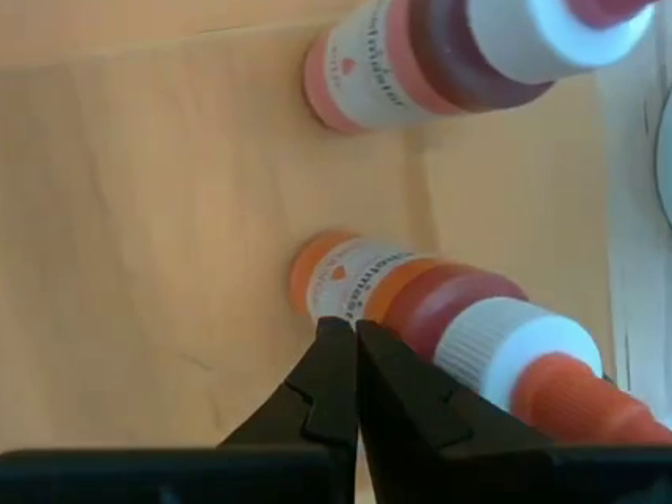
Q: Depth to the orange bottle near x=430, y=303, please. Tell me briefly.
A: About 10.5 cm from the camera.
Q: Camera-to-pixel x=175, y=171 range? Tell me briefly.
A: Around 15.3 cm.
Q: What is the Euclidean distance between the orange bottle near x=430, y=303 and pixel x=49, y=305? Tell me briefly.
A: It's about 11.1 cm.
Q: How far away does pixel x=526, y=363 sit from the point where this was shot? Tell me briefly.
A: The camera is 8.9 cm from pixel x=526, y=363.
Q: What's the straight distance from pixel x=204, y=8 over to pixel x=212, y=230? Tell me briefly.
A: The distance is about 6.7 cm.
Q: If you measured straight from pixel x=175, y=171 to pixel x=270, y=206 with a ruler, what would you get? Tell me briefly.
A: Just about 3.2 cm.
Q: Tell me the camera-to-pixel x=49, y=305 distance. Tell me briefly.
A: Depth: 14.5 cm.
